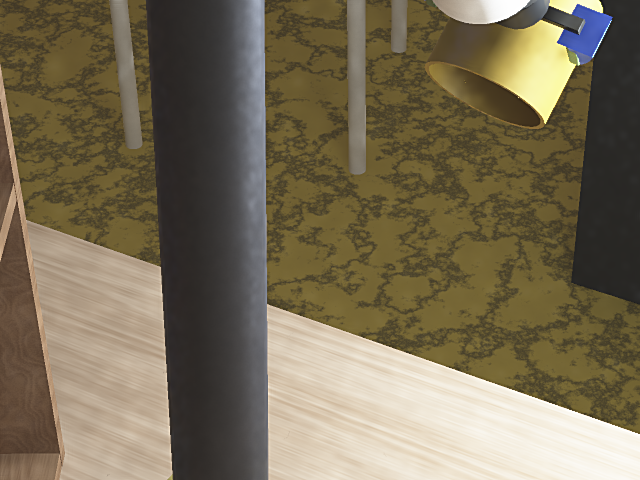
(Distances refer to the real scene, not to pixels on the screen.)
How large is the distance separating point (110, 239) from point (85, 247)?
41.83 inches

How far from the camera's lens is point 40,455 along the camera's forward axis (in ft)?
3.996

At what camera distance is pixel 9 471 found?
3.956 feet

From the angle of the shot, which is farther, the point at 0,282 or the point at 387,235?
the point at 387,235

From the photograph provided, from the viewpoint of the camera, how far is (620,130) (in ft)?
7.183

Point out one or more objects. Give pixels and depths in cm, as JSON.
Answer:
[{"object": "mug", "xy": [505, 64], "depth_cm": 100.7}]

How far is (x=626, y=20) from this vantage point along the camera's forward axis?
208.8 cm

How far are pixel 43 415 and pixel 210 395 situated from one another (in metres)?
0.408

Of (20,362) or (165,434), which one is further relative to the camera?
(165,434)

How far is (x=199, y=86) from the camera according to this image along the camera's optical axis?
71.4 centimetres

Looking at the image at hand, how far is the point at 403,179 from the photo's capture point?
8.541 ft

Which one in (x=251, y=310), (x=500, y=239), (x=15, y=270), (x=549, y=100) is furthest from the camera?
(x=500, y=239)

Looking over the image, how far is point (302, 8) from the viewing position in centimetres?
303.7

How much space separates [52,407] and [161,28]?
1.787 ft

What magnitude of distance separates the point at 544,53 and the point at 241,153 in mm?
334

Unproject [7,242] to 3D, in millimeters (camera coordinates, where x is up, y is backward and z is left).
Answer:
(-2, -1094, 212)

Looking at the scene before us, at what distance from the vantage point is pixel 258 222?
2.537 ft

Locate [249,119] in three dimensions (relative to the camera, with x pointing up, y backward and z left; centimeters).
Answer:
(5.5, -73.4, 3.2)
